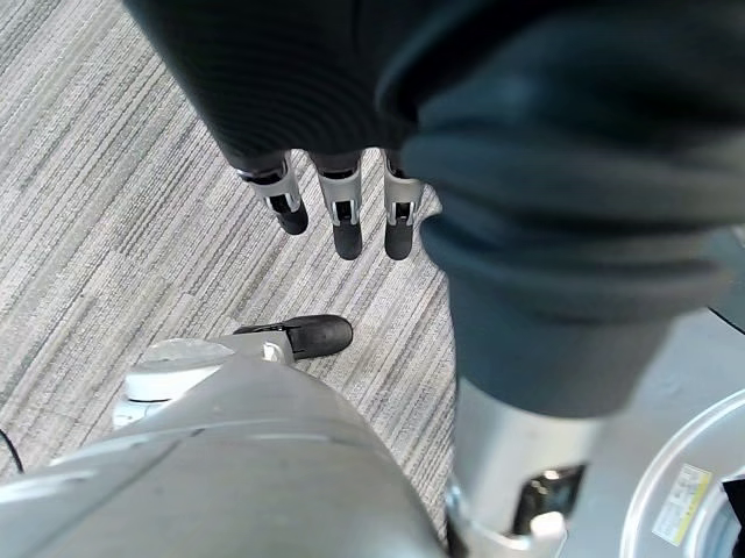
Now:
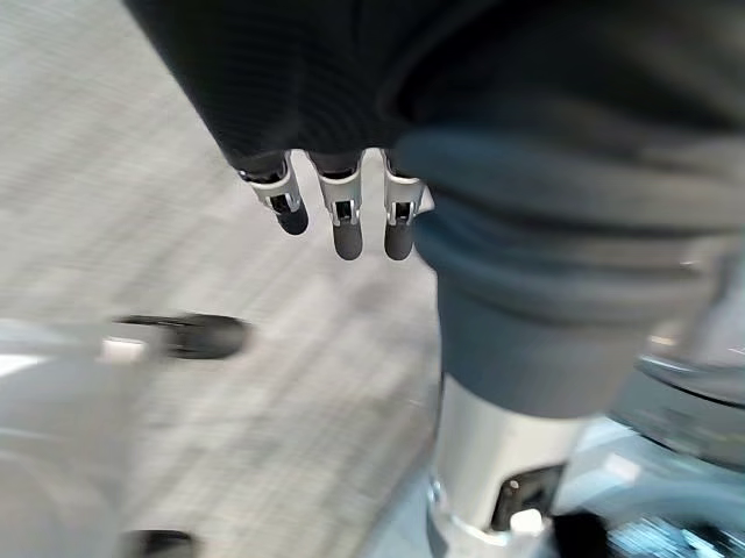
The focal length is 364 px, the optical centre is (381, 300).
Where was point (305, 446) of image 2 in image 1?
[425, 429]
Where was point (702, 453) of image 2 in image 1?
out of view
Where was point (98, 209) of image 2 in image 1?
[210, 235]
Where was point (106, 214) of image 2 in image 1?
[217, 238]
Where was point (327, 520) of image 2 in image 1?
hidden
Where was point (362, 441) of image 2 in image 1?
hidden
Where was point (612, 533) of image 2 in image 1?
out of view
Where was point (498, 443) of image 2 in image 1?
on the gripper
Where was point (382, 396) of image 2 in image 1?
hidden
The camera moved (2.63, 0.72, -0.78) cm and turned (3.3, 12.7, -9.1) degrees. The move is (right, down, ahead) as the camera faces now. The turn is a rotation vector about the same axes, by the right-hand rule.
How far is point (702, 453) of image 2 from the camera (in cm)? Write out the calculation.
In image 1: out of view, so can't triangulate
Depth ≈ 35.7 cm
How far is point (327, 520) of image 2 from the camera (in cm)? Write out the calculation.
In image 1: hidden, so can't triangulate
Depth ≈ 60.9 cm
